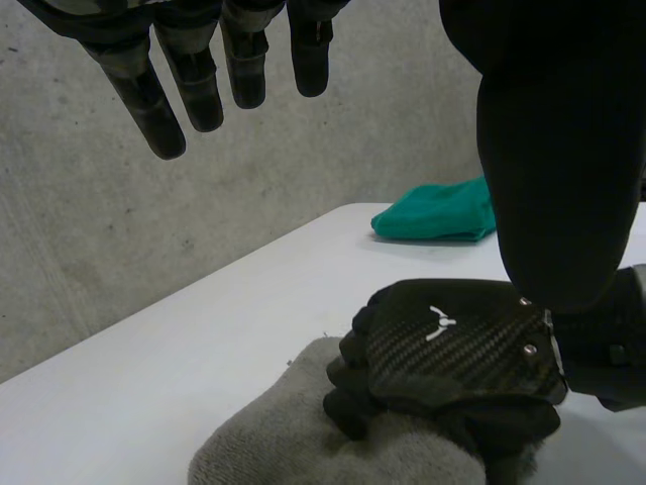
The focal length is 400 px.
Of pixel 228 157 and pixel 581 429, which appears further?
pixel 228 157

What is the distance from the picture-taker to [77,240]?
2.019ft

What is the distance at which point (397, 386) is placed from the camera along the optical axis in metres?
0.200

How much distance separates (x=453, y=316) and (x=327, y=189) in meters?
0.803

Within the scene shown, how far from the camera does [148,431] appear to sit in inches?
15.00

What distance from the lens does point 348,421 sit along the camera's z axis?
8.76 inches

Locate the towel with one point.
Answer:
[294,445]

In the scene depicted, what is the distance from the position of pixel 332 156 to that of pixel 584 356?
86.8 cm

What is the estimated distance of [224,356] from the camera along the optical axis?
0.476m

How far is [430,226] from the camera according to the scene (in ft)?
2.017

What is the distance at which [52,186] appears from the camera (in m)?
0.587

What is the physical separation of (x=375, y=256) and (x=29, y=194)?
0.525 meters

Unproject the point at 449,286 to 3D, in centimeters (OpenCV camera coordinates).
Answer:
(7.3, 2.4, 23.0)

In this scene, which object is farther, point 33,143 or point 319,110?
point 319,110

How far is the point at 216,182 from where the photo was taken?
2.543 feet

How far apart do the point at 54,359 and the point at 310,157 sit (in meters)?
0.639

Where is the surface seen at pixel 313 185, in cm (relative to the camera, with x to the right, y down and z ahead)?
(-2.5, -14.5, 95.5)

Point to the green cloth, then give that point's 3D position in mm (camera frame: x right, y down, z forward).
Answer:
(434, 212), at (172, -52, 618)

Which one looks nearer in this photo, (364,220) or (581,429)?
(581,429)
